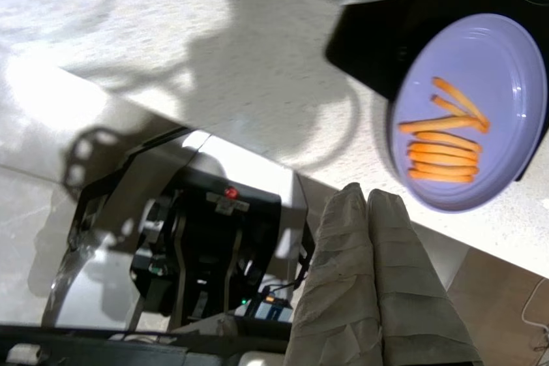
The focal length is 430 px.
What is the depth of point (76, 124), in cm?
102.1
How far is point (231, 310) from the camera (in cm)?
107.4
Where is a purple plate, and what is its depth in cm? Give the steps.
Location: (481, 53)
Endpoints: (431, 205), (509, 19)
Apparent size = sqrt((509 - 431)**2 + (205 - 19)**2) = 202 px
Physical size ~ 19.6 cm
Depth = focal length * physical size / apparent size = 430 * 19.6 / 202 = 41.7 cm
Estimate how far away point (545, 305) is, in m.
2.06
